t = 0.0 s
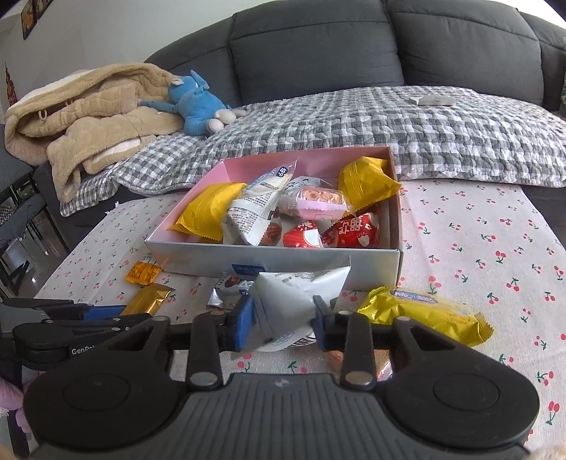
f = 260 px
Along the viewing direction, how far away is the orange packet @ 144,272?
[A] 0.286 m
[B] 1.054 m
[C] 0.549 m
A
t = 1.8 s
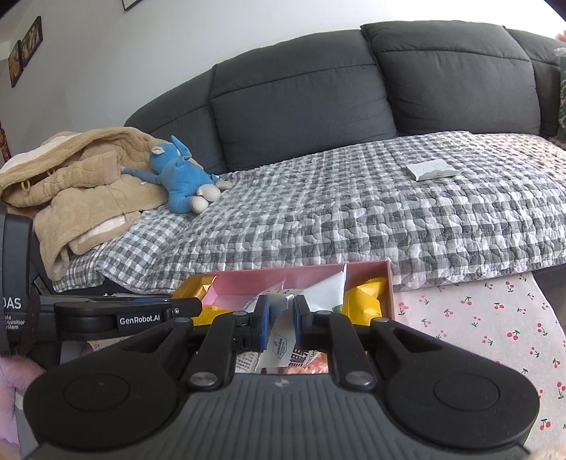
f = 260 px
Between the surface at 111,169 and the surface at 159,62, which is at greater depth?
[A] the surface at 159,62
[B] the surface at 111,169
A
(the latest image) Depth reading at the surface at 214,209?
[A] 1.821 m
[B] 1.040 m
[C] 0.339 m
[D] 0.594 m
D
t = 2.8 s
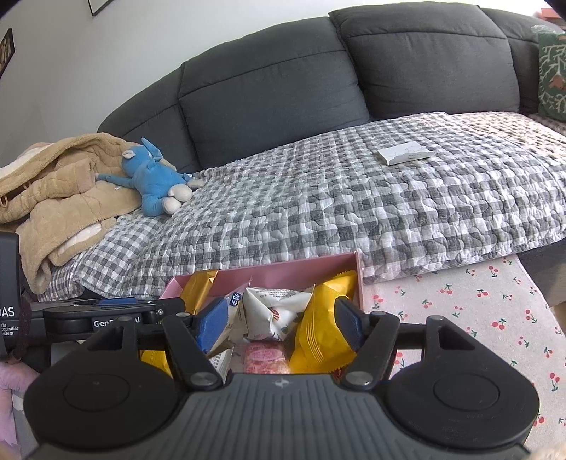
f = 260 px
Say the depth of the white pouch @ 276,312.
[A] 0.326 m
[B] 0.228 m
B
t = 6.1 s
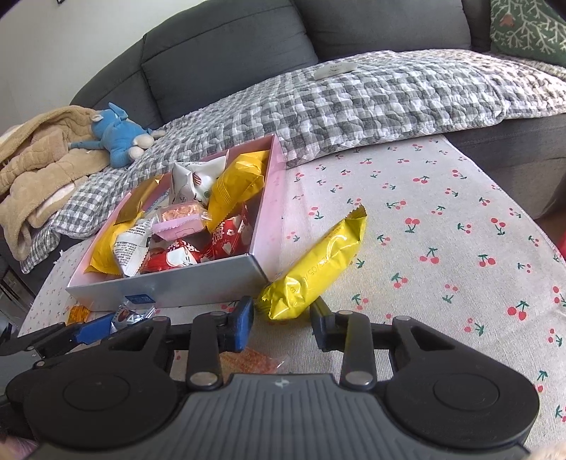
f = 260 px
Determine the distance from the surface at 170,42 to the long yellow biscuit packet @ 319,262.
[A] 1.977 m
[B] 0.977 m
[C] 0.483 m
B
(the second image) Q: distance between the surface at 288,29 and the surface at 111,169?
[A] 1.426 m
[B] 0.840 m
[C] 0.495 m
B
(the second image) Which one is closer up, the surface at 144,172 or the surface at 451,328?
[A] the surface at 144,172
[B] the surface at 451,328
B
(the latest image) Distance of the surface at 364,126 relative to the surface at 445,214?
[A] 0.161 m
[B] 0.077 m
A
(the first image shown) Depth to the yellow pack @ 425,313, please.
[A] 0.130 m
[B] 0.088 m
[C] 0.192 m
A
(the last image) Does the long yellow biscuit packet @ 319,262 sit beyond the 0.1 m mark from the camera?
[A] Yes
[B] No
A
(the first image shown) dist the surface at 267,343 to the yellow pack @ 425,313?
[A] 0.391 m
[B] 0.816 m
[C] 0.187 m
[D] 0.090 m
D
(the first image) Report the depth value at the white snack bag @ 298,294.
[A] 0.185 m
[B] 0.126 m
B
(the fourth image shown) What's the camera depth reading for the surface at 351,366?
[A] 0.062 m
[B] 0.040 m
A
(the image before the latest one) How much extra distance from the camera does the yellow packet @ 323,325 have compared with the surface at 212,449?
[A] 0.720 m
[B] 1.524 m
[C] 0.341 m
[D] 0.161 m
D
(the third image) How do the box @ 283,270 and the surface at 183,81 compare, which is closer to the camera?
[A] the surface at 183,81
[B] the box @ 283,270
B
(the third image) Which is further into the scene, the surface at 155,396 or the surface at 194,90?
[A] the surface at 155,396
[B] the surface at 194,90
B
